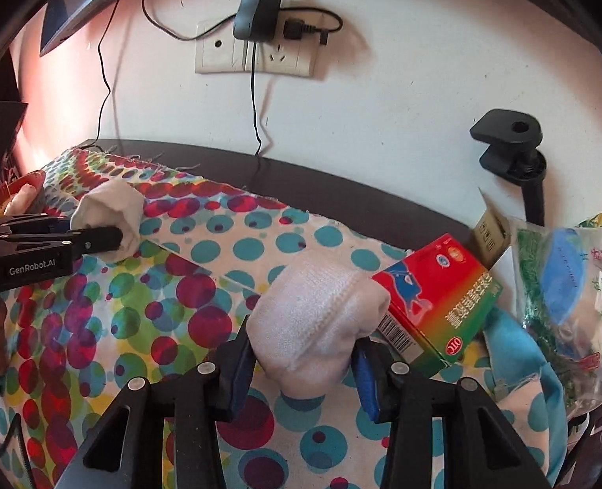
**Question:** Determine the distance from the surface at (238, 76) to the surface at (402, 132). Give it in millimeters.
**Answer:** 209 mm.

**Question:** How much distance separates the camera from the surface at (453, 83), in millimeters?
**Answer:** 173 mm.

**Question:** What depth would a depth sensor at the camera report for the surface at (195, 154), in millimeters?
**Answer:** 306 mm.

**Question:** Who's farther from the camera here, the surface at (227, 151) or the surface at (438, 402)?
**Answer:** The surface at (227, 151).

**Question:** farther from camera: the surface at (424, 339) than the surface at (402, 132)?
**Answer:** No.

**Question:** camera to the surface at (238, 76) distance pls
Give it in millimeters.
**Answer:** 247 mm.

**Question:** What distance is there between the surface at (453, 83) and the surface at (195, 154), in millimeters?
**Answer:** 334 mm.

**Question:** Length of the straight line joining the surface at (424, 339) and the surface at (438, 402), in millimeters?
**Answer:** 58 mm.

